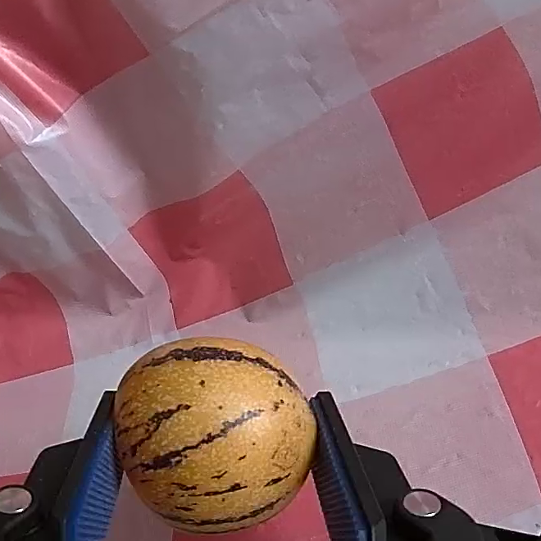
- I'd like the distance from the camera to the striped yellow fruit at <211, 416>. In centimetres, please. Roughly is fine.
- 10 centimetres.
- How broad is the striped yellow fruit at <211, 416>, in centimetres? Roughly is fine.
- 4 centimetres.
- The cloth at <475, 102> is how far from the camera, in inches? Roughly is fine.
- 6 inches.
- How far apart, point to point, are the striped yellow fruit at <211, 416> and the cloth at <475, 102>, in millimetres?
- 141 millimetres.
